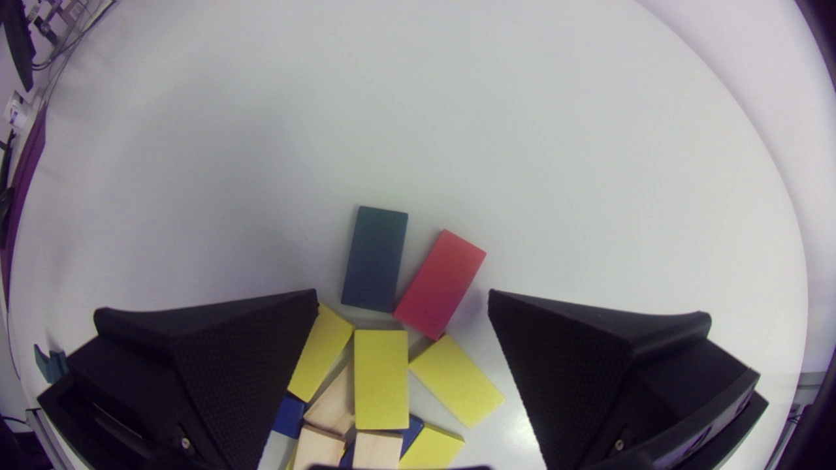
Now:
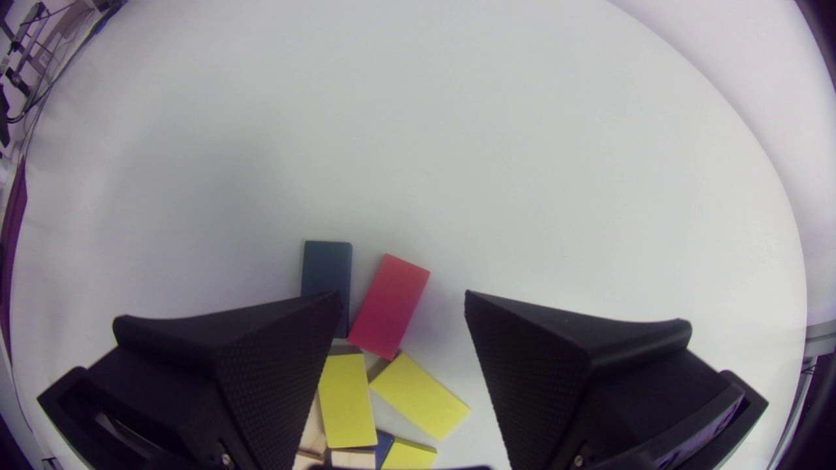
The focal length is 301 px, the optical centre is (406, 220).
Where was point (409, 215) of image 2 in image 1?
[468, 193]
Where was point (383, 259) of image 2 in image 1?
[439, 234]
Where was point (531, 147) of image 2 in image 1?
[586, 145]
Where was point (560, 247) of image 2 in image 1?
[605, 245]
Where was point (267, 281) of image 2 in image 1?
[310, 245]
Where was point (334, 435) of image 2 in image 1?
[364, 415]
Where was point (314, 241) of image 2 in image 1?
[369, 208]
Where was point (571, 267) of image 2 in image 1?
[613, 267]
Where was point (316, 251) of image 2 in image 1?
[369, 219]
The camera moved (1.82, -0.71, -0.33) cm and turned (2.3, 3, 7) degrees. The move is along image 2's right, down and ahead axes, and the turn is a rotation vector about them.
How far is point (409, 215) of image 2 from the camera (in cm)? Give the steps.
Same point in image 1: (468, 193)
Lens distortion: small
With the camera's turn undone = (468, 193) rotated by (-2.3, -3, -7) degrees = (449, 199)
Shift in x = 449 − 409 = 40 px
Pixels from centre = 449 − 406 = 43 px
Depth = (focal length × move right − pixels from centre × move ahead) ÷ shift = (301 × 1.82 − 43 × (-0.33)) ÷ 40 = (547.82 − (-14.19)) ÷ 40 = 562.01 ÷ 40 = 14.1 cm
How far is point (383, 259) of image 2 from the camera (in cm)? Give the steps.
Same point in image 1: (439, 234)
Lens distortion: small
With the camera's turn undone = (439, 234) rotated by (-2.3, -3, -7) degrees = (425, 243)
Shift in x = 425 − 383 = 42 px
Pixels from centre = 425 − 406 = 19 px
Depth = (focal length × move right − pixels from centre × move ahead) ÷ shift = (301 × 1.82 − 19 × (-0.33)) ÷ 42 = (547.82 − (-6.27)) ÷ 42 = 554.09 ÷ 42 = 13.2 cm
